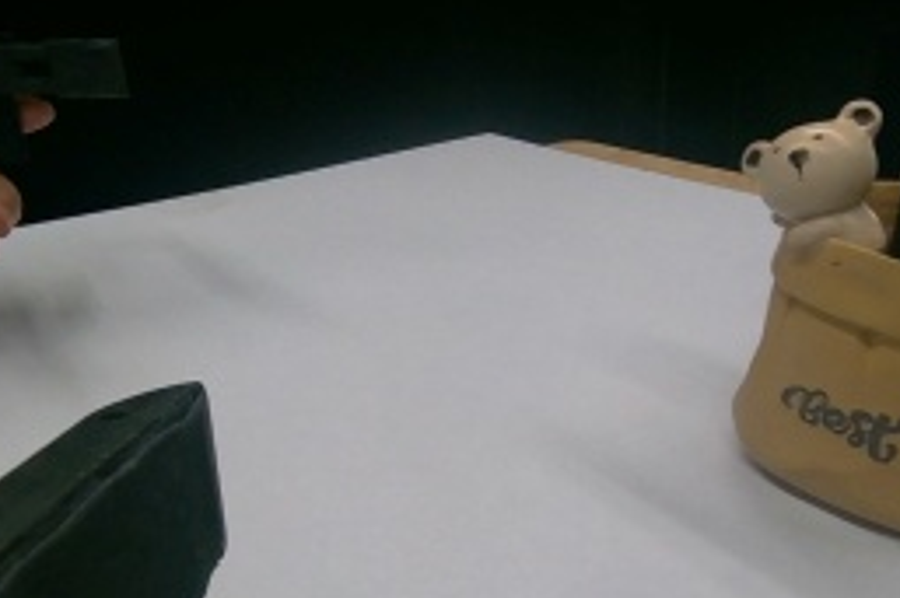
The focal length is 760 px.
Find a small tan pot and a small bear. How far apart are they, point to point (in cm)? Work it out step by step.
Small tan pot: at (894, 333), depth ≈ 17.8 cm
Small bear: at (814, 169), depth ≈ 18.1 cm
Offset across the image ≈ 4.3 cm
Depth offset = 18.1 - 17.8 = 0.3 cm
Straight-line distance = √(offset across the image² + depth offset²) = √(4.3² + 0.3²) = 4.3 cm
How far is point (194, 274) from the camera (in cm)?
40.6
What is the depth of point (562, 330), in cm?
32.9
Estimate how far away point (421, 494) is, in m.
0.231
